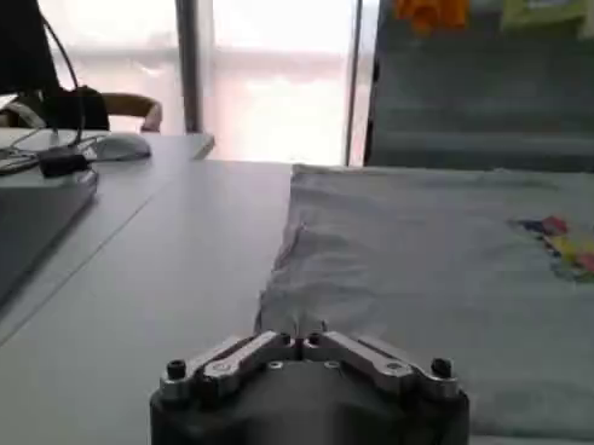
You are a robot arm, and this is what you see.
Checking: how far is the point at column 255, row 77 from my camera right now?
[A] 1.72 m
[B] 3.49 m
A
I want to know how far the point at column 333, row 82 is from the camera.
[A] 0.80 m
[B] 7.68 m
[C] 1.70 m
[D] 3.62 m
C
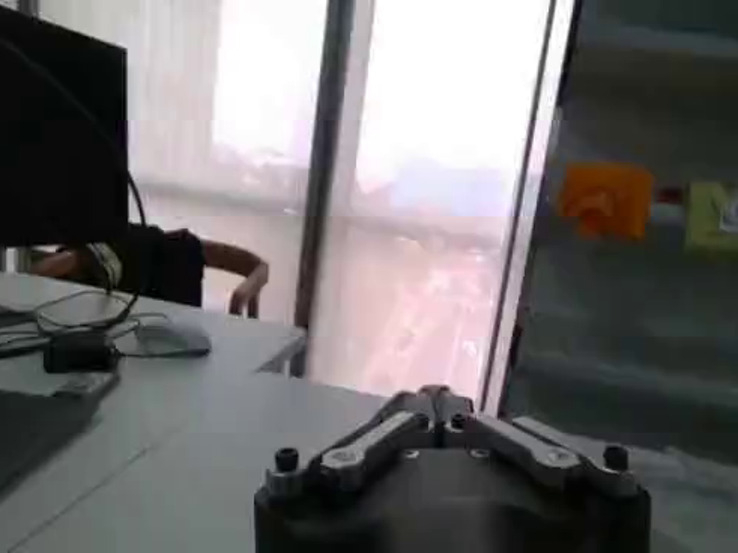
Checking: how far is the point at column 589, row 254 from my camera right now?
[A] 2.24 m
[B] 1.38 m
B
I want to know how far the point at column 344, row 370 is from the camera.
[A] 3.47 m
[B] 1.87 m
B
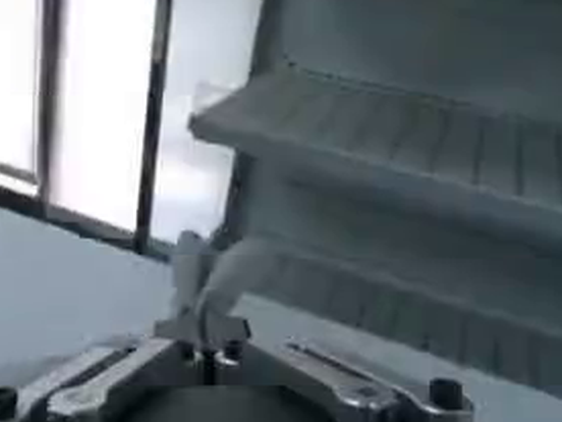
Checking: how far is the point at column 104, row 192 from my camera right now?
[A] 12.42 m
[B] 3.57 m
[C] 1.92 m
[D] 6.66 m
C
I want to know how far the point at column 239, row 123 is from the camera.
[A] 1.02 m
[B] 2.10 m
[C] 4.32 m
A
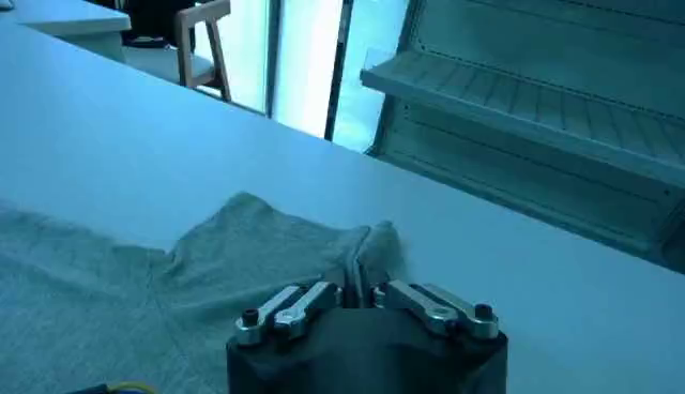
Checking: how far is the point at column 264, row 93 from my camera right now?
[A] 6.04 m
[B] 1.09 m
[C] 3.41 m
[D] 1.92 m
D
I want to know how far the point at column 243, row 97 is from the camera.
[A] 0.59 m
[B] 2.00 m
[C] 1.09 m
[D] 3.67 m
B
